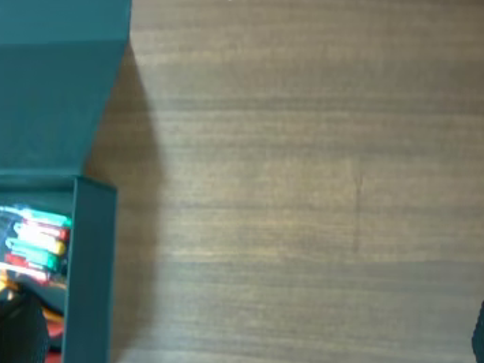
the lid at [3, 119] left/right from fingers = 24.8 centimeters left
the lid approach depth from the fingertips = 32.1 centimeters
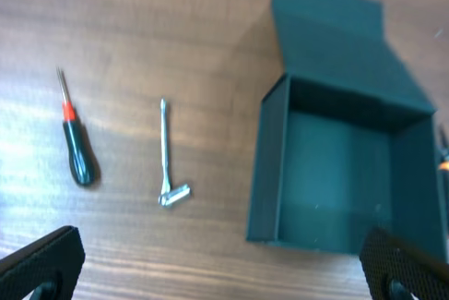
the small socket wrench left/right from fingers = 5.7 centimeters left
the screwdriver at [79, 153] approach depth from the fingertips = 20.4 centimeters
